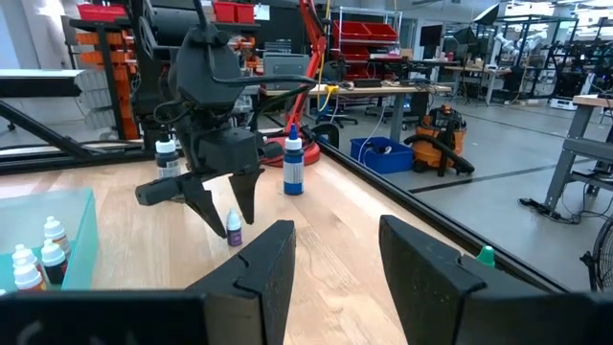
To place a caption next to the round cap located at (x=54, y=229) outside the gap between the round cap located at (x=54, y=229) and the gripper, should it sit to the right or left of the round cap located at (x=54, y=229)?
left
Which direction, left or right, is a sideways-moving arm going if it passes over the small bottle located at (x=294, y=152) before the white cap located at (x=54, y=257)?
left
Copying the photo's arrangement of the small bottle located at (x=294, y=152) and the white cap located at (x=54, y=257) onto a shelf, which side would the white cap located at (x=54, y=257) occupy, right or left?
left
Turning the photo 90 degrees so its right edge becomes the bottom, would the round cap located at (x=54, y=229) be below or above the gripper?
above
